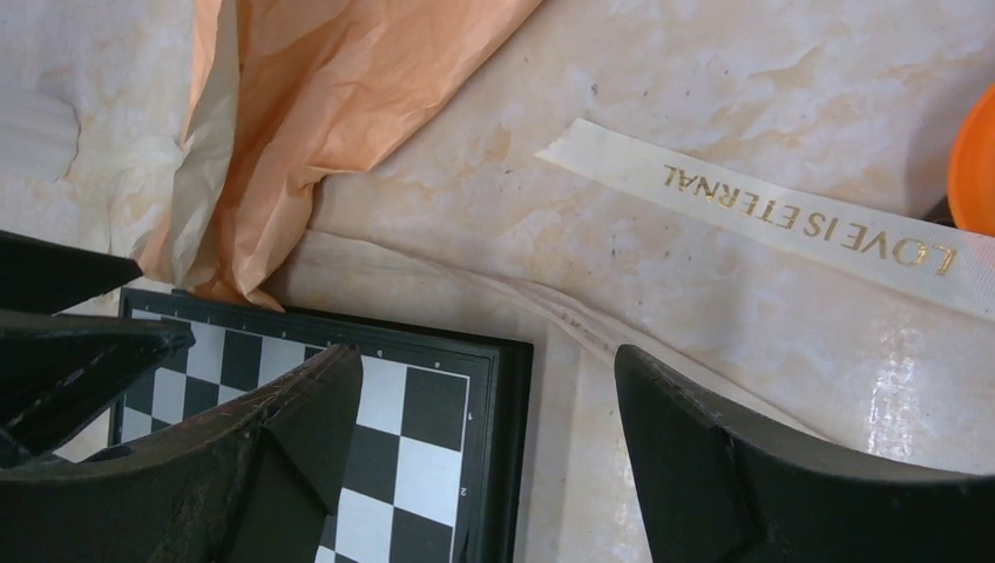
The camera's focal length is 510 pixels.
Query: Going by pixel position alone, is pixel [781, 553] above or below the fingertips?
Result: below
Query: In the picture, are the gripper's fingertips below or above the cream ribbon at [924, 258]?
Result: below
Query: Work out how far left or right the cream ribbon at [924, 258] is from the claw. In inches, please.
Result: 5.9 inches to the right
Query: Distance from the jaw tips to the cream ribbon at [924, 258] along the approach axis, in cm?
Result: approximately 3.7 centimeters
